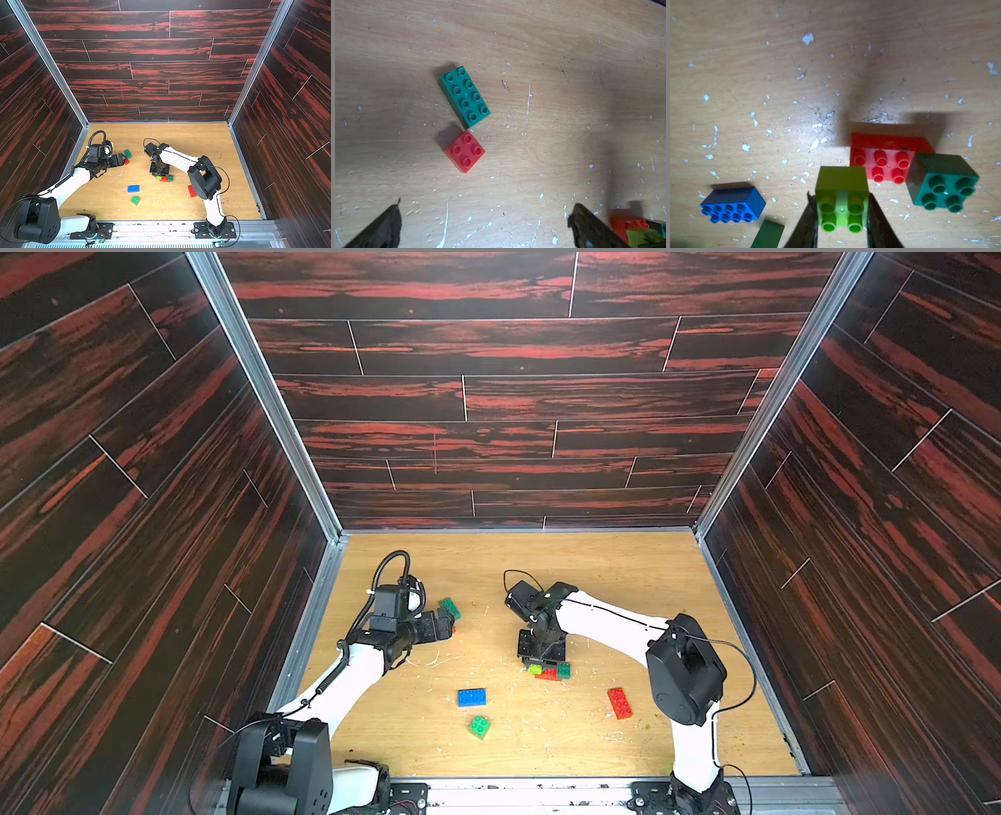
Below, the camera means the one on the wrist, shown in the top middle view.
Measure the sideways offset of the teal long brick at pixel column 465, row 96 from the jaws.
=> 19mm left
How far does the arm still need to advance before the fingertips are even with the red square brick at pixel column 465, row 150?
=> 90mm
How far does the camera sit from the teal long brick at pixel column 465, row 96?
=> 204mm
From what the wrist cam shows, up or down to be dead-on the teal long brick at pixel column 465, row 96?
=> Up
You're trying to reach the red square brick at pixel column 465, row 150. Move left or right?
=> Left
